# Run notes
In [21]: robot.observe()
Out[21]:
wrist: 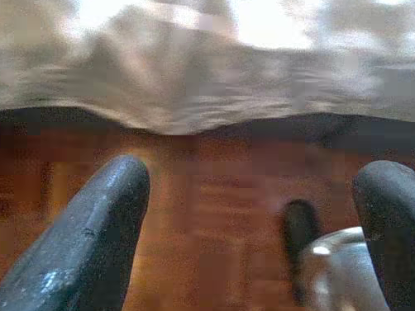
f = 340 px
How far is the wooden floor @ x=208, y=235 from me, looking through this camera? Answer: 68.4 cm
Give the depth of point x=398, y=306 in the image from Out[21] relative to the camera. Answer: 7.5 cm
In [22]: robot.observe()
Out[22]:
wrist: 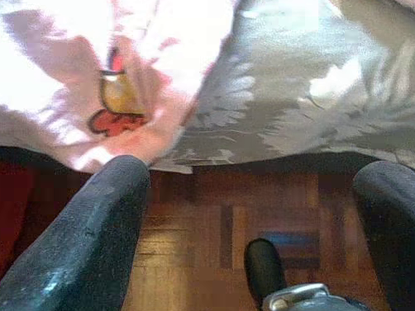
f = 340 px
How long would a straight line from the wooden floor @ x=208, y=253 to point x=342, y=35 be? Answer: 52.5 cm
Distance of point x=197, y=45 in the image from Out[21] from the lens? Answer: 28.5 cm
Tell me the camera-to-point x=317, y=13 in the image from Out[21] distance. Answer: 26.2 cm
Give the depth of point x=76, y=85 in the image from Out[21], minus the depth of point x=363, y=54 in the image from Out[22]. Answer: 9.2 cm
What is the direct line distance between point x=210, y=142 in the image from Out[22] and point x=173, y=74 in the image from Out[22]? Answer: 15.4 cm
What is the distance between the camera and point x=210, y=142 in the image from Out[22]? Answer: 37.4 cm
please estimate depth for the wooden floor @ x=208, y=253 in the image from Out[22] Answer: 68.3 cm
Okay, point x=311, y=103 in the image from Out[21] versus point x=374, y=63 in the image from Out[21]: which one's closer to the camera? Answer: point x=374, y=63 in the image from Out[21]
